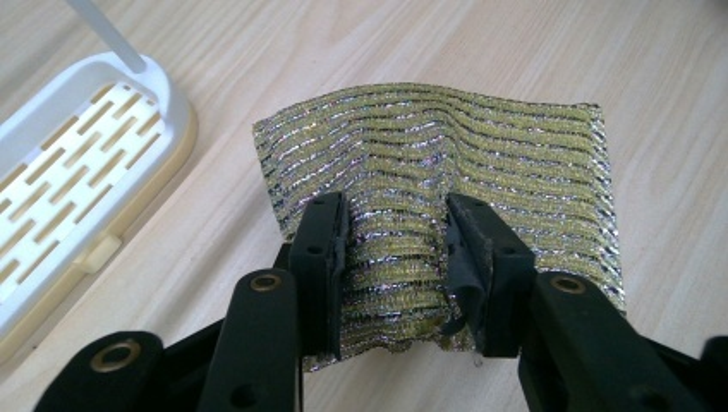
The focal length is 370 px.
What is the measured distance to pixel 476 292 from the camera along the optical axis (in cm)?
8.0

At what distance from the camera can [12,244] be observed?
164 mm

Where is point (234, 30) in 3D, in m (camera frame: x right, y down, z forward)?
(-0.074, -0.101, 0.212)

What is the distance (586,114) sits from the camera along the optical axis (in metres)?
0.133

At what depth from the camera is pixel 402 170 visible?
0.382 ft

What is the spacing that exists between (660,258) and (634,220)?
0.019 meters

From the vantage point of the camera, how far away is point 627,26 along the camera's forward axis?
201 mm

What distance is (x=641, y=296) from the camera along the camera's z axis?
0.510ft

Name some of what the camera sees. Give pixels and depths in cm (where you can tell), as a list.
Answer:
- rack [78,179]: 17.3 cm
- bunched mesh [479,163]

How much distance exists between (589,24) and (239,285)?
0.229 m

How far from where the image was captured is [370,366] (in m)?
0.151

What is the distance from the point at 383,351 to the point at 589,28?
20.1 centimetres

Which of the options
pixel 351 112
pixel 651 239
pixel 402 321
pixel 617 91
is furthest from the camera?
pixel 617 91

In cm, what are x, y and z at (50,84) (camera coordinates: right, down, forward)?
(-14.9, -5.8, 17.5)

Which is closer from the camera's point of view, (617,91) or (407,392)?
(407,392)

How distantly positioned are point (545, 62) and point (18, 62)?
0.964 ft

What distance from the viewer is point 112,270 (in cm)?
16.9

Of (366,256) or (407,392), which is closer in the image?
(366,256)
